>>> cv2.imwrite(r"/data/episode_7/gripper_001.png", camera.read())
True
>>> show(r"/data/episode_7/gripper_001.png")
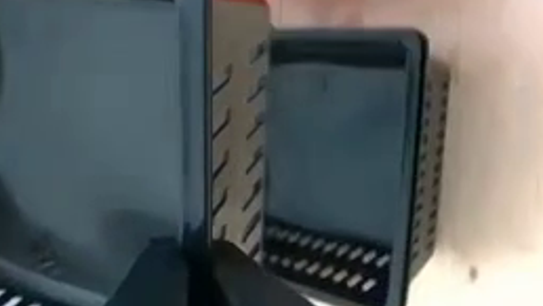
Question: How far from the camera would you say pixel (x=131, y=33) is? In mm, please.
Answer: 154mm.

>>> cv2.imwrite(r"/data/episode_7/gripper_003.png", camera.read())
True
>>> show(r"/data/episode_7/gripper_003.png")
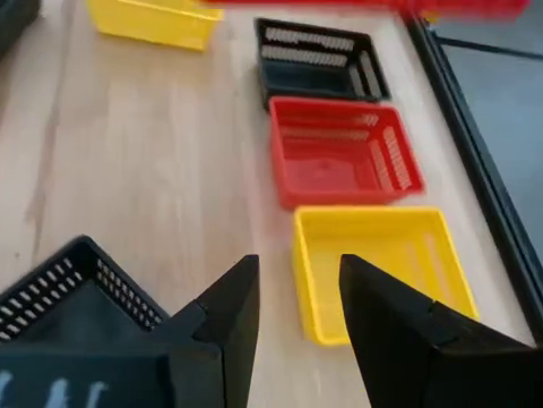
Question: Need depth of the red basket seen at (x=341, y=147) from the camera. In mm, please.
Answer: 434mm.

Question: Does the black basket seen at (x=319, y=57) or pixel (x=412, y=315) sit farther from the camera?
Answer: The black basket seen at (x=319, y=57).

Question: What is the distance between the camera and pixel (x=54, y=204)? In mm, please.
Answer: 319mm.

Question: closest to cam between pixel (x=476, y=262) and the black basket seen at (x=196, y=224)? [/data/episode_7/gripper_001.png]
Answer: The black basket seen at (x=196, y=224).

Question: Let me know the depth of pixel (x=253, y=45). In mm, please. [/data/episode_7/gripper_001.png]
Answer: 132mm.

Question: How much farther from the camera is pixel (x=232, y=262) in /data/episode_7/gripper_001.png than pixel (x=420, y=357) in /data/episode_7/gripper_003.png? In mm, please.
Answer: 32mm.

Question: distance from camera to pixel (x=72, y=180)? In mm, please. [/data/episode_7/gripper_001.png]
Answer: 176mm.

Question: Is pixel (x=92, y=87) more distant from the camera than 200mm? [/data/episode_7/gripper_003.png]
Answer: Yes.

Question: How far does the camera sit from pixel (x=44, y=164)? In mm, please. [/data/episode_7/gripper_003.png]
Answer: 333mm.

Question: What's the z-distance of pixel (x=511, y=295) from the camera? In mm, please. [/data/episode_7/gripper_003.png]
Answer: 413mm.

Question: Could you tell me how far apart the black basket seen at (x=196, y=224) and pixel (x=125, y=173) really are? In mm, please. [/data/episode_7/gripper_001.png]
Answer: 76mm.

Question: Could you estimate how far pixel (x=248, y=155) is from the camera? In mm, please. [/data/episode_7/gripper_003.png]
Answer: 399mm.

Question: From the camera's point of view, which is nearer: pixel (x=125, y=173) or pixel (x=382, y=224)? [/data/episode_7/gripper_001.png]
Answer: Pixel (x=125, y=173).

